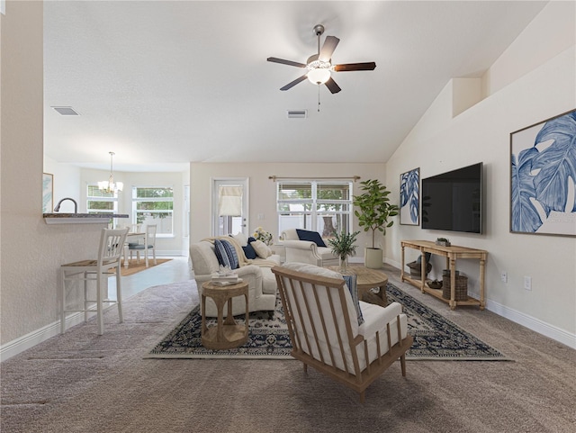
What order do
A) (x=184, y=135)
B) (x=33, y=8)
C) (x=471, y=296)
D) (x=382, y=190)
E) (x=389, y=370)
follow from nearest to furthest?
1. (x=389, y=370)
2. (x=33, y=8)
3. (x=471, y=296)
4. (x=184, y=135)
5. (x=382, y=190)

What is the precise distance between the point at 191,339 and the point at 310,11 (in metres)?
3.61

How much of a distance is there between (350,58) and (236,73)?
63.6 inches

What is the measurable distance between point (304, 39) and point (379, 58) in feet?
3.62

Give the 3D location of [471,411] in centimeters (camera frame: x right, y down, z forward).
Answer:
(106, 113, 154)

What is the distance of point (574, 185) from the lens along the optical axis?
7.45ft

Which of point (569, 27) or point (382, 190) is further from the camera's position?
point (382, 190)

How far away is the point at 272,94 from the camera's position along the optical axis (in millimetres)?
4344

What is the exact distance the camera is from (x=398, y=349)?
5.66 ft

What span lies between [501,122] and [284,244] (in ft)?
11.5

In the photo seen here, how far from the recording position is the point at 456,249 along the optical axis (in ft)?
10.8

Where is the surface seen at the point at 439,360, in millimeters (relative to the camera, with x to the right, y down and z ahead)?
(1183, 1124, 2084)

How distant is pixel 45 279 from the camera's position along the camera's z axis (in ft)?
8.09

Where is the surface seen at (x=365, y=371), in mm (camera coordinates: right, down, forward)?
(455, 905, 1562)

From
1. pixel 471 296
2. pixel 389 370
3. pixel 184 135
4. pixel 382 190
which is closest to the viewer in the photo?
pixel 389 370

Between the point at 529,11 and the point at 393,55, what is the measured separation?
142 centimetres

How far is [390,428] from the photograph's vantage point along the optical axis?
143 centimetres

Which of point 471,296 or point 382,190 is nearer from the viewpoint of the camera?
point 471,296

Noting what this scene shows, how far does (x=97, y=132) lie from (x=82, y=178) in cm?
311

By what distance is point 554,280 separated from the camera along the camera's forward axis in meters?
2.47

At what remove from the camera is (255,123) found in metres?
5.11

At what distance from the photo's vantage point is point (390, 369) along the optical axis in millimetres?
1971

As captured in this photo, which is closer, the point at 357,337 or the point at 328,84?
the point at 357,337
